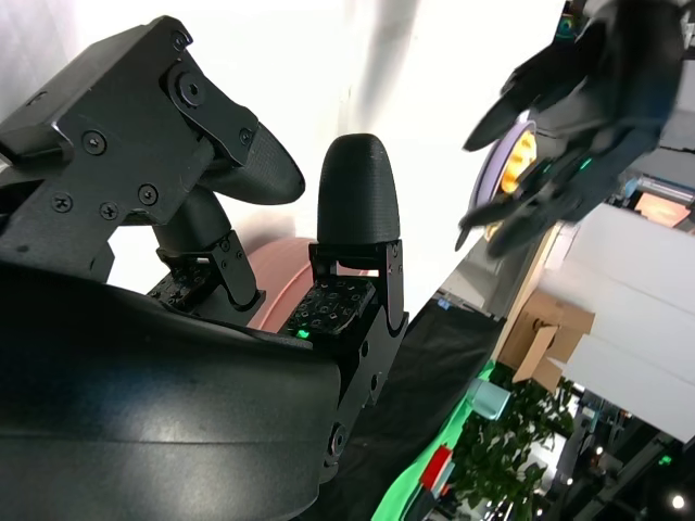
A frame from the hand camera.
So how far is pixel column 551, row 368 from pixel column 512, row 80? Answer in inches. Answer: 87.7 inches.
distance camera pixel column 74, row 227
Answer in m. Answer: 0.064 metres.
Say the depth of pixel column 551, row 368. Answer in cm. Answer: 218.8 centimetres.
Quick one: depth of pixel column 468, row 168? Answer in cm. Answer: 64.4 centimetres.
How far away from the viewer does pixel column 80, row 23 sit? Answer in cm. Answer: 15.5 centimetres.
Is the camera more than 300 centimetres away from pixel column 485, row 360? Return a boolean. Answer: False
